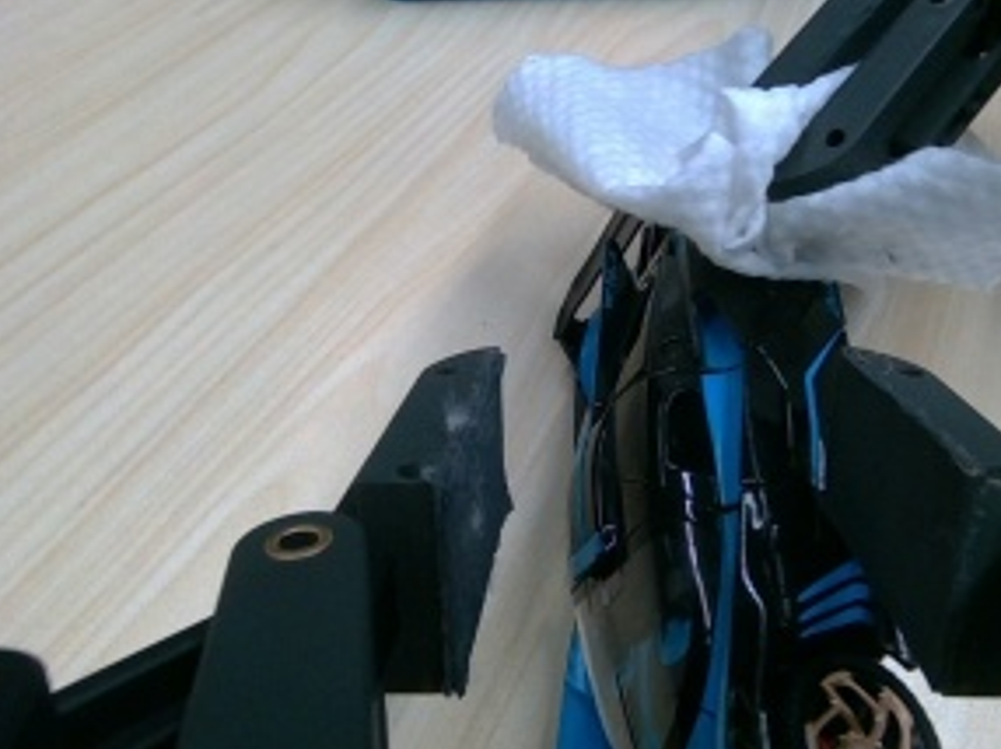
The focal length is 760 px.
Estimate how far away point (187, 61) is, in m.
0.28
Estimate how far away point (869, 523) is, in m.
0.09
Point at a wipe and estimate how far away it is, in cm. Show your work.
Pixel: (649, 138)
Edges: (726, 268), (826, 75)
Size in the image = sqrt((826 - 726)**2 + (268 - 75)**2) = 217 px
True size ~ 3.4 cm
Depth = focal length * true size / size in the image = 760 * 3.4 / 217 = 11.9 cm
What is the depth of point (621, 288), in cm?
16.5
